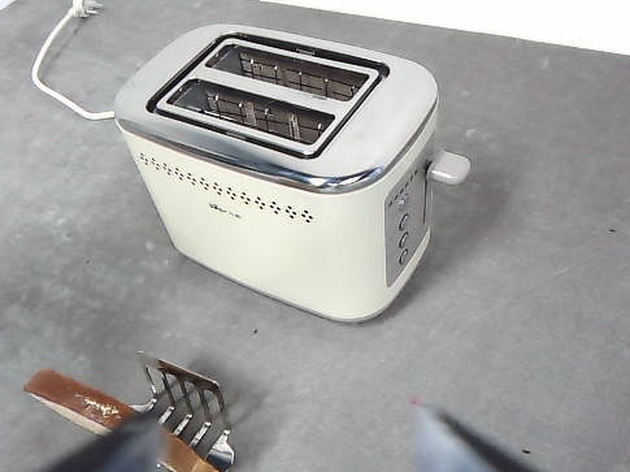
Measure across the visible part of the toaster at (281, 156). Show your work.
Real span ≈ 22.2 cm
Endpoints: (226, 277), (335, 41)
Span in the image = √((335 - 226)² + (277 - 41)²) = 260 px
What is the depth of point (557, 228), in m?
0.556
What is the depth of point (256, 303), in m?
0.556
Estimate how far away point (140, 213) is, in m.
0.651
